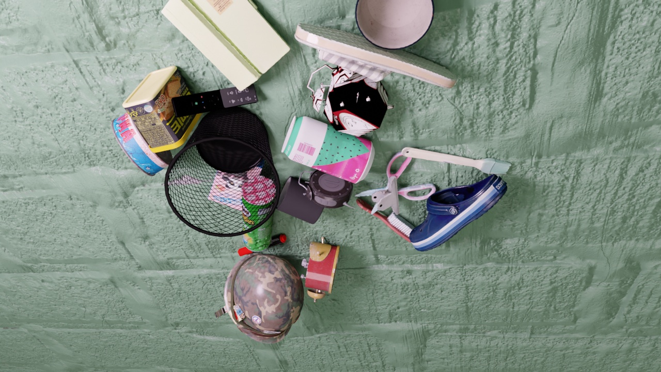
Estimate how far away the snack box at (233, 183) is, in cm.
104.1
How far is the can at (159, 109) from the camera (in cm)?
86.6
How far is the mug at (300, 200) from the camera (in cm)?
104.3
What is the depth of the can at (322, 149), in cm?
91.2
